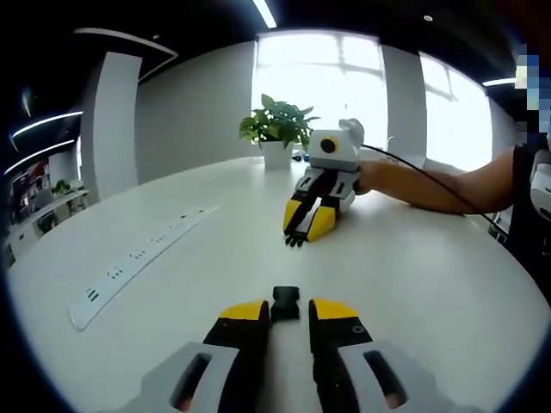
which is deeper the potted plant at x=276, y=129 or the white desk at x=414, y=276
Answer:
potted plant
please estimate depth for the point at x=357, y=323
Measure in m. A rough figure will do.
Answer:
0.07
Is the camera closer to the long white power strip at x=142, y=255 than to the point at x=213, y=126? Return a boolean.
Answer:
True
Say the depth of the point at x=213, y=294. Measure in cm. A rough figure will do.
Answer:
13
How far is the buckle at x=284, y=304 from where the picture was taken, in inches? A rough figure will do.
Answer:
5
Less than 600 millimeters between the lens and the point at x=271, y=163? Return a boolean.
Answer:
False
